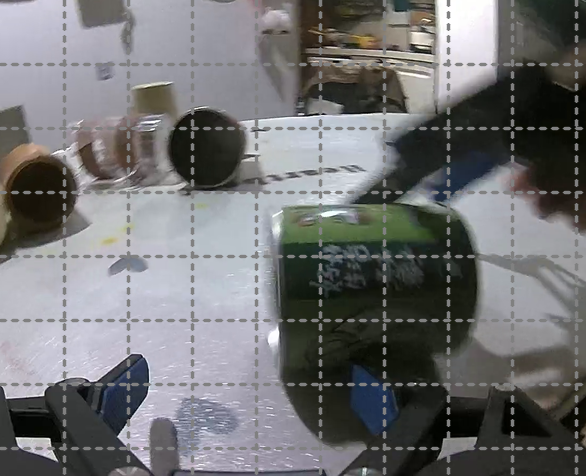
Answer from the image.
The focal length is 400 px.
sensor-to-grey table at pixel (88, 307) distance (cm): 22.5
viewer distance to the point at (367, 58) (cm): 267.7
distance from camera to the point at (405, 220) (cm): 15.8
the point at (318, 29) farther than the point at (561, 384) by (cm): 319.8
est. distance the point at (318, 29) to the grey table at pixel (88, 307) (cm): 375.0
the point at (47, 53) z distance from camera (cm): 99.3
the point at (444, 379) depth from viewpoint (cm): 18.0
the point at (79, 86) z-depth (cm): 108.9
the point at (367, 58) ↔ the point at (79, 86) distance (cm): 216.7
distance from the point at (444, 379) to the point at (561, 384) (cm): 7.3
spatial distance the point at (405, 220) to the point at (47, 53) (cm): 130.4
